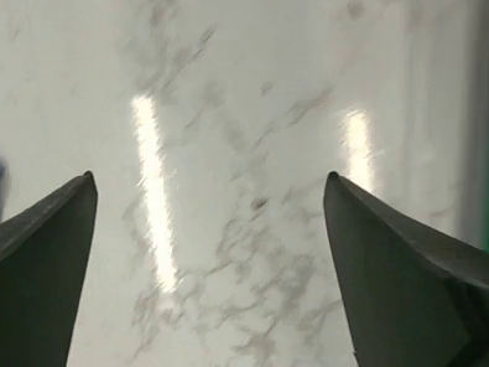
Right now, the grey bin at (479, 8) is 25.0 cm from the gripper tips.
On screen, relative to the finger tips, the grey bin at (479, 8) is higher.
